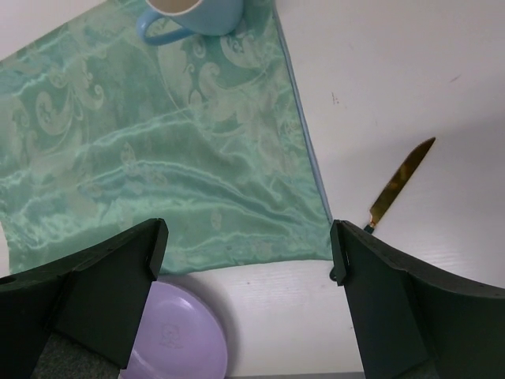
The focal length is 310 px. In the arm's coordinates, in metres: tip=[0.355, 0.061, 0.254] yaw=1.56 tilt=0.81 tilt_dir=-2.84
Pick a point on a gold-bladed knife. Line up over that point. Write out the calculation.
Gold-bladed knife: at (413, 161)
Where the gripper would land: (316, 183)
Gap right in the image ≈ 0.105 m
Gap up in the image ≈ 0.026 m
Image right, in the arm's axes = (cos(yaw), sin(yaw)) = (cos(1.56), sin(1.56)) = (0.011, 1.000)
Image up, in the arm's axes = (-sin(yaw), cos(yaw)) = (-1.000, 0.011)
Move = gap right * image right + gap up * image up = 0.105 * (0.011, 1.000) + 0.026 * (-1.000, 0.011) = (-0.025, 0.105) m
New position = tip + move = (0.355, 0.061) + (-0.025, 0.105) = (0.330, 0.166) m
Distance to move = sqrt((-0.025)^2 + 0.105^2) = 0.108 m
Already lined up (within 0.02 m)? 0.108 >= 0.02, so no
